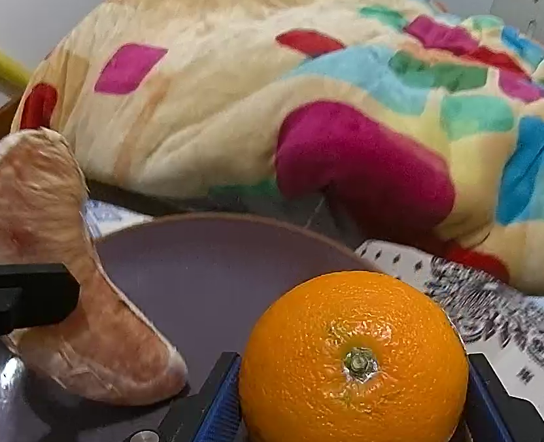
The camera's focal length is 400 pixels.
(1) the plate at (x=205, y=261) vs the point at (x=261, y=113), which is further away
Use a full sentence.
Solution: Between the plate at (x=205, y=261) and the point at (x=261, y=113), the greater distance from the camera belongs to the point at (x=261, y=113).
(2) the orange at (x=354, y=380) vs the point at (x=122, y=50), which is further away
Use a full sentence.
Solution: Between the orange at (x=354, y=380) and the point at (x=122, y=50), the greater distance from the camera belongs to the point at (x=122, y=50).
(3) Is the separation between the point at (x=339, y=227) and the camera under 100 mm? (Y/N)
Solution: N.
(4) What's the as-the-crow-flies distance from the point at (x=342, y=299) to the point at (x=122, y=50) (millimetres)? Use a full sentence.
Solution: Going straight from the point at (x=342, y=299) to the point at (x=122, y=50) covers 519 mm.
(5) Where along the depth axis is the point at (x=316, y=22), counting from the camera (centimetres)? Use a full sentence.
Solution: The estimated depth of the point at (x=316, y=22) from the camera is 54.5 cm.
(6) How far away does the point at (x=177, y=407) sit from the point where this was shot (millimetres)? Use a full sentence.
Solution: From the lens, the point at (x=177, y=407) is about 88 mm away.
